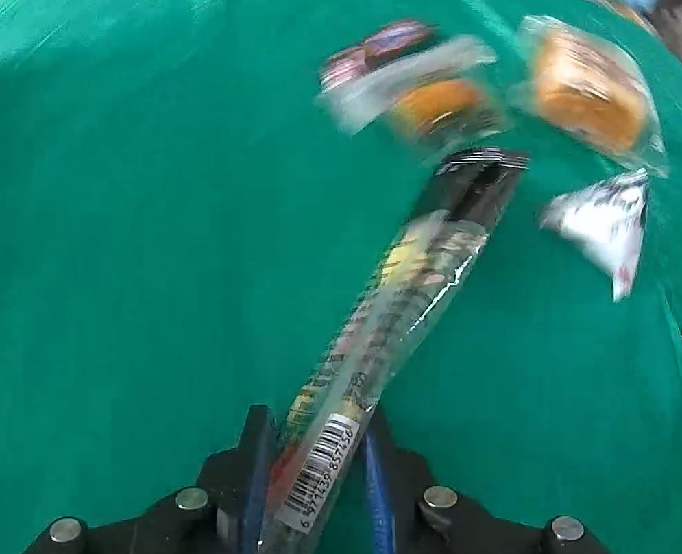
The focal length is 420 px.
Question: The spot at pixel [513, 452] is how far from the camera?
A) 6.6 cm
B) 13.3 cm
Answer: B

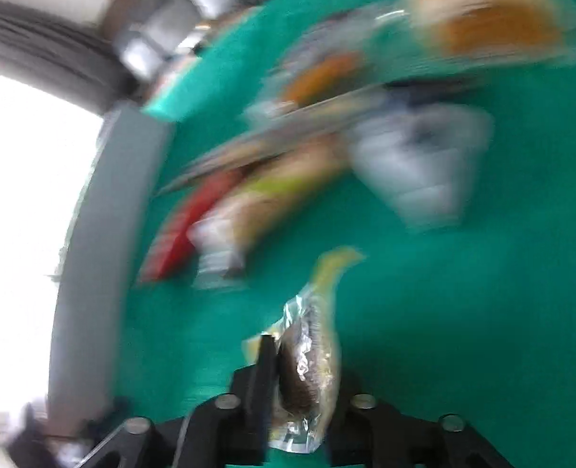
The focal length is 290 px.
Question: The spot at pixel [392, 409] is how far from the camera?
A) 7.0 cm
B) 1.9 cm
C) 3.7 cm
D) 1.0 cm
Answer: A

